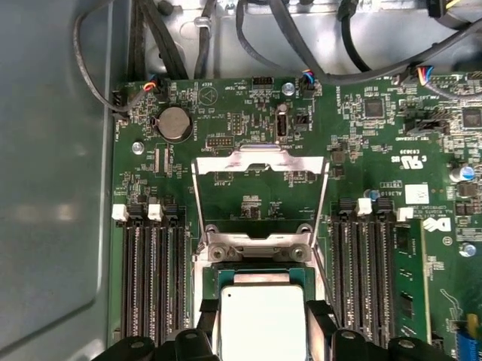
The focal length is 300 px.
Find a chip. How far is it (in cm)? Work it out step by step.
Location: (373, 104)
Opposite edges: (373, 98), (374, 117)
Size in the image = √((374 − 373)² + (117 − 98)²) = 19 px
True size ≈ 1.2 cm
Distance = focal length × true size ÷ size in the image = 300 × 1.2 ÷ 19 = 18.9 cm
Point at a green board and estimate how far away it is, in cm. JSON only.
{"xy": [352, 124], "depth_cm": 18.1}
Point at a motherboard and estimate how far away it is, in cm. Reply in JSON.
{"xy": [372, 168], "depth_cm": 17.8}
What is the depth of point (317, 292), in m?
0.172
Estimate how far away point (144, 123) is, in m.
0.188
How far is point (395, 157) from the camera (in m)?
0.177
